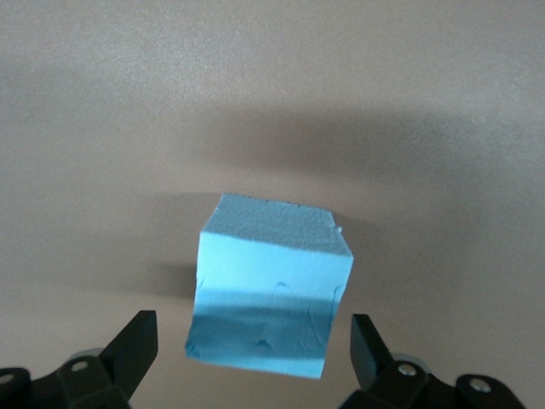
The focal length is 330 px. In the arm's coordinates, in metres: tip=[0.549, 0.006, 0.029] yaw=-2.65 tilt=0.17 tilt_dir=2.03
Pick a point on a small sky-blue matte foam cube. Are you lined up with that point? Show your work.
Small sky-blue matte foam cube: at (268, 285)
Going straight down, the gripper lands at: (254, 333)
Gap right in the image ≈ 0.009 m
Gap up in the image ≈ 0.038 m
Image right, in the arm's axes = (cos(yaw), sin(yaw)) = (cos(-2.65), sin(-2.65)) = (-0.882, -0.472)
Image up, in the arm's axes = (-sin(yaw), cos(yaw)) = (0.472, -0.882)
Move = gap right × image right + gap up × image up = 0.009 × (-0.882, -0.472) + 0.038 × (0.472, -0.882) = (0.010, -0.038) m
New position = tip + move = (0.549, 0.006) + (0.010, -0.038) = (0.559, -0.032) m
Length of the move = √(0.010² + (-0.038)²) = 0.039 m
Lined up (within 0.02 m)? 0.039 ≥ 0.02, so no
